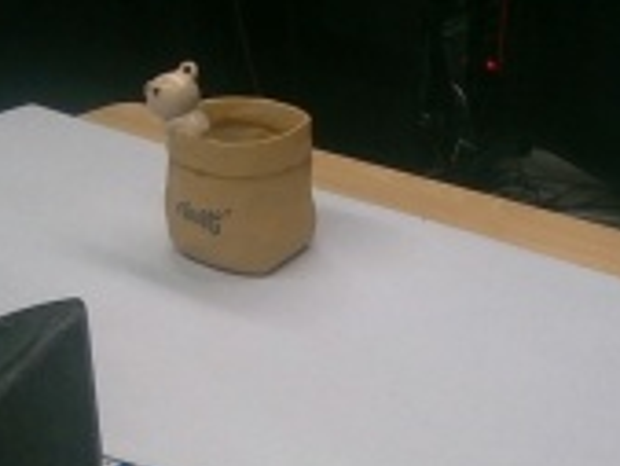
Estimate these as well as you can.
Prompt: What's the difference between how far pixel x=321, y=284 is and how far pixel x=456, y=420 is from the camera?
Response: 10.5cm

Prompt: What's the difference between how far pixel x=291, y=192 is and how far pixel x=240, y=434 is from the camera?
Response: 10.7cm

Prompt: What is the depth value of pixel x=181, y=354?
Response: 37.8cm

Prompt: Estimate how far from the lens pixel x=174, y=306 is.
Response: 41.6cm

